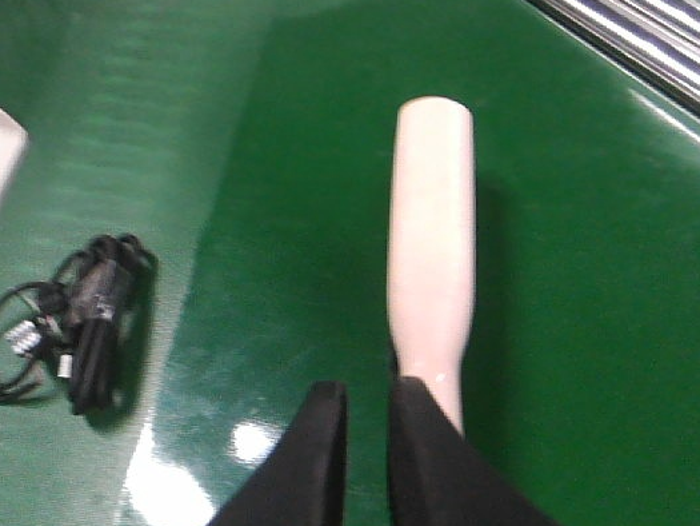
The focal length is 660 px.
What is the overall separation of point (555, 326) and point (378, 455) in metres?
0.111

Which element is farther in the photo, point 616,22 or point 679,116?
point 616,22

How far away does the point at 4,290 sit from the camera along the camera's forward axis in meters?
0.389

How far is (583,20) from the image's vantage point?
0.460 m

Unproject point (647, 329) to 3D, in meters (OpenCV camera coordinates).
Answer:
(0.148, 0.033, 0.328)

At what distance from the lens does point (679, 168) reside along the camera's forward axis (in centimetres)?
38.1

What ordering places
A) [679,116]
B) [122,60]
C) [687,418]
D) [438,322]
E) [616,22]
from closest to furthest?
1. [438,322]
2. [687,418]
3. [679,116]
4. [616,22]
5. [122,60]

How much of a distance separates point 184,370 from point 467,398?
0.480 ft

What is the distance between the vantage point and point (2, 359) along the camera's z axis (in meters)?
0.365

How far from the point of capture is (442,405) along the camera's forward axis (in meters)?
0.254

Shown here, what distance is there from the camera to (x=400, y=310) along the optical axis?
28.2cm

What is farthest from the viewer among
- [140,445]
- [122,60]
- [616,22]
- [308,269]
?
[122,60]

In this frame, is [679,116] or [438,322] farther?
[679,116]

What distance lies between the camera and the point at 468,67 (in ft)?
1.464

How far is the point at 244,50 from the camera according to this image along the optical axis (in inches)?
18.88

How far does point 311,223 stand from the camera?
38.8 centimetres

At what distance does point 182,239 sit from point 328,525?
315 mm

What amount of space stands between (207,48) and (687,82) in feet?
1.074

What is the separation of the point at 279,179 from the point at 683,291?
0.236 metres

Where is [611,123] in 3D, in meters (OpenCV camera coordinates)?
(0.161, -0.086, 0.406)

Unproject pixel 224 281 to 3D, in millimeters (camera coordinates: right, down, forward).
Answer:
(-71, 10, 374)

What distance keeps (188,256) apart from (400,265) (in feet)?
0.488

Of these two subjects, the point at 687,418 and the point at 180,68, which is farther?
the point at 180,68
